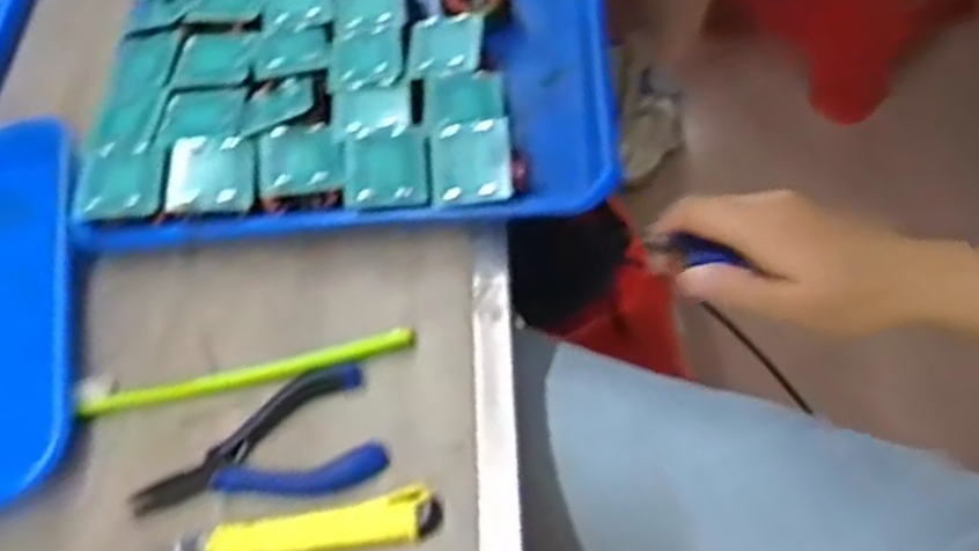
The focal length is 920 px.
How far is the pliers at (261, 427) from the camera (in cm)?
46.6
